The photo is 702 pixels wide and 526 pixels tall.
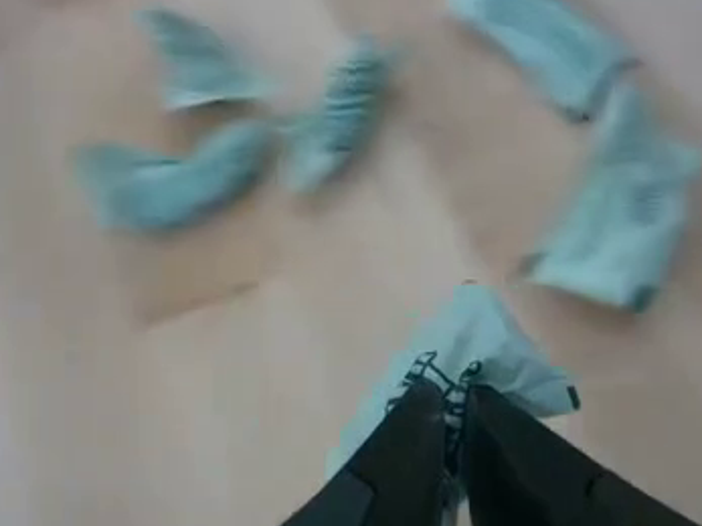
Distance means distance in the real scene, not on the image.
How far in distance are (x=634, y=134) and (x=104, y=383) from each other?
15.2 cm

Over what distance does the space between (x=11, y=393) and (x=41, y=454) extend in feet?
0.07

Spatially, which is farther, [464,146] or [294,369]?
[464,146]

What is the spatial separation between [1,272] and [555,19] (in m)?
0.17

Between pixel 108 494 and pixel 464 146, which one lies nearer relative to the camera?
pixel 108 494

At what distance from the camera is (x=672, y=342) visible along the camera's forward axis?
15.1 centimetres

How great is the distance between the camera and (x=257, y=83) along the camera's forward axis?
20.7 centimetres

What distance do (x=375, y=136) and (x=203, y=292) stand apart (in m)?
0.07

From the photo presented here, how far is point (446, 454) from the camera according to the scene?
86 mm

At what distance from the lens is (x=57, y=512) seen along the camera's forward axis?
15.8 centimetres

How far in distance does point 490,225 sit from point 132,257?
99 mm

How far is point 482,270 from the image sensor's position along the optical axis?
0.550 ft

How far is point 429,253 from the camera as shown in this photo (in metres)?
0.17

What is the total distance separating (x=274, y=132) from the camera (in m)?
0.20

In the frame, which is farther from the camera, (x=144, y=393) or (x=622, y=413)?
(x=144, y=393)

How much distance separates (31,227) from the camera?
0.647 feet

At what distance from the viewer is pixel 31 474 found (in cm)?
16.3

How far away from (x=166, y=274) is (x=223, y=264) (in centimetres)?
1.6

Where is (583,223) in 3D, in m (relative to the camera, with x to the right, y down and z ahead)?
(0.060, -0.010, 0.165)

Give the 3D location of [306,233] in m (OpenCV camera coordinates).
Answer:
(-0.012, -0.008, 0.181)

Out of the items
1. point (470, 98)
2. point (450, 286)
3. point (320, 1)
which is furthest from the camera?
point (320, 1)

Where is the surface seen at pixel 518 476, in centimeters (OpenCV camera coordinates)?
(1.9, 2.4, 7.1)

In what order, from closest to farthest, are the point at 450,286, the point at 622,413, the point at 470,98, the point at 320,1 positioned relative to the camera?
the point at 622,413, the point at 450,286, the point at 470,98, the point at 320,1
